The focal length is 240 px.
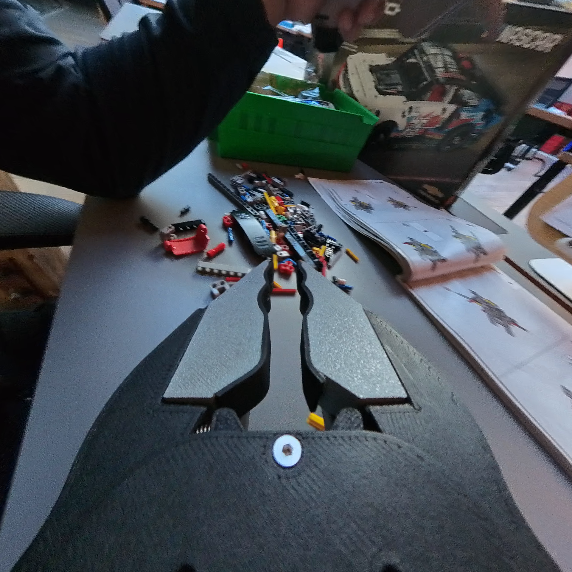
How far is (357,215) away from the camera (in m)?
0.362

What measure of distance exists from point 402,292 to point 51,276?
3.594ft

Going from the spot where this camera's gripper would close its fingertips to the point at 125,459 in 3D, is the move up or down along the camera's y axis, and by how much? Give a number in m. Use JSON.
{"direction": "down", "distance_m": 0.051}

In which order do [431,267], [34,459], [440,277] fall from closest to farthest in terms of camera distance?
[34,459]
[431,267]
[440,277]

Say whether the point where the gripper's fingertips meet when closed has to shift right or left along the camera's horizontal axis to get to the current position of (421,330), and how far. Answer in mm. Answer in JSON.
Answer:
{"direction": "right", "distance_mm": 144}

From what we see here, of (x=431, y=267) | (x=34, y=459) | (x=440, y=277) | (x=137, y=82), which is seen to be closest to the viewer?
(x=34, y=459)

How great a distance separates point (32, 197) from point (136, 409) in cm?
35.4

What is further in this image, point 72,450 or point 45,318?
point 45,318

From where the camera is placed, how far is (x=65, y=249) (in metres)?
1.015

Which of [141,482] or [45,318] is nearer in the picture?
[141,482]

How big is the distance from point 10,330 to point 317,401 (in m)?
0.380

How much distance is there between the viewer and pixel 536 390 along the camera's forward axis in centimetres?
22.7

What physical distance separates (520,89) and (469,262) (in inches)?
10.40

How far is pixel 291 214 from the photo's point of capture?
338mm

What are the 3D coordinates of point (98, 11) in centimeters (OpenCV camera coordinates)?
(-302.8, -443.5, 388.1)

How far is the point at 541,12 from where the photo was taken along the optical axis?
1.007ft

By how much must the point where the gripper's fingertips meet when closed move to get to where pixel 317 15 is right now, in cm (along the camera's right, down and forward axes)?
(3.0, -24.1, 7.4)

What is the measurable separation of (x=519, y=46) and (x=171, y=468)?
57.6 centimetres

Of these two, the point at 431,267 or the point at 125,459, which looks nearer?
the point at 125,459

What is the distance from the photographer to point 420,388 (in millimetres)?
67

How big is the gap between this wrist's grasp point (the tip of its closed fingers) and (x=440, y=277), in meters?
0.261

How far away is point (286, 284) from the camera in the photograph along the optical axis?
0.258 m

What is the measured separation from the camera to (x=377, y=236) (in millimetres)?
323

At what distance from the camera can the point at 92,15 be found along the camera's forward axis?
3830 mm

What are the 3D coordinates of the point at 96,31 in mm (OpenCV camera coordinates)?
(-2748, -3693, 3477)

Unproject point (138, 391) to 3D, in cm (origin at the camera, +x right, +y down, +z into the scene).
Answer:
(-4.0, 2.8, 6.5)

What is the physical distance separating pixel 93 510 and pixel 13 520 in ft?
0.475
